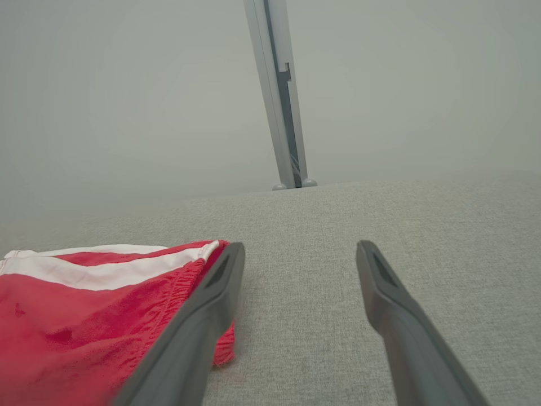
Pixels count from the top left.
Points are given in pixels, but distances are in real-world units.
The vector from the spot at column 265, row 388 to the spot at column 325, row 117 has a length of 57.4 cm.
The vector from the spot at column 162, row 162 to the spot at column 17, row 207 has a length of 46.3 cm.
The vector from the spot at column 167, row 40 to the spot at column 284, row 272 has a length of 55.0 cm.
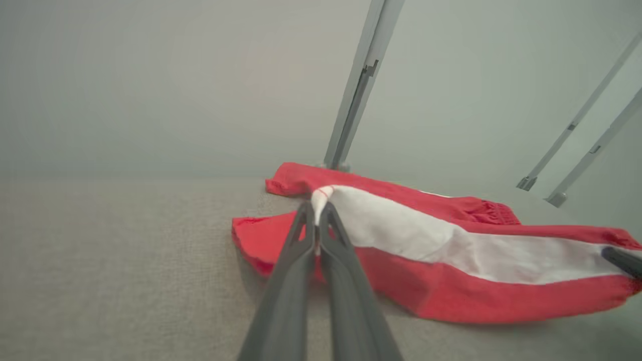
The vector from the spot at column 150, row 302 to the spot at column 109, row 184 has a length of 15.4 cm.
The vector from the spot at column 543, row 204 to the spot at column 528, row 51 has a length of 47.1 cm.
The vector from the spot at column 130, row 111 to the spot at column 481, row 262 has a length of 55.1 cm.
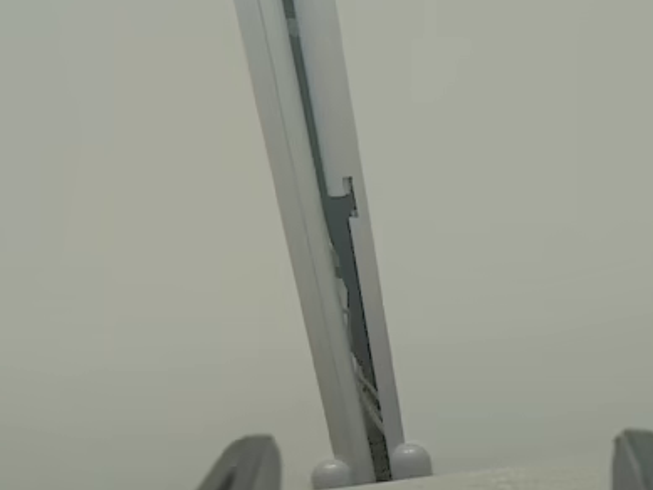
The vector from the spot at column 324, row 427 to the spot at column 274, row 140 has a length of 26.5 cm.
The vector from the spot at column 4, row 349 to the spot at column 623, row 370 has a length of 56.3 cm.
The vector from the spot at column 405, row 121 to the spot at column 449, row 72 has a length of 5.2 cm.
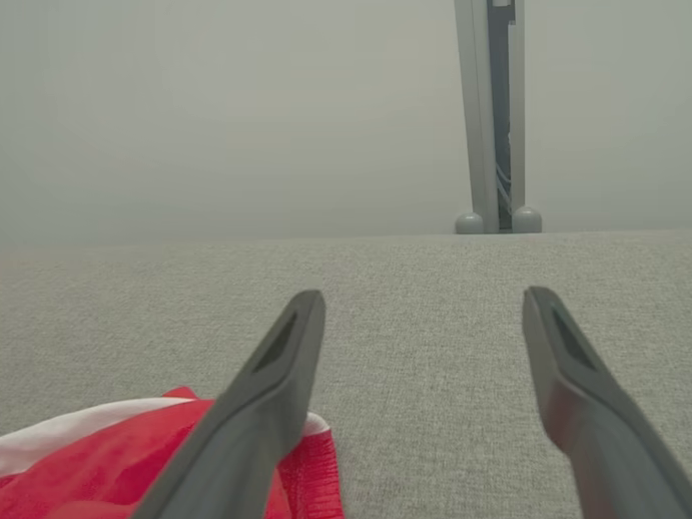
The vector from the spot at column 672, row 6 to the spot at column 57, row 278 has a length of 63.5 cm.
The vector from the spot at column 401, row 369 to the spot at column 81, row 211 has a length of 72.9 cm.
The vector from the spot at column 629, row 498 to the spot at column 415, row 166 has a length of 60.3 cm.
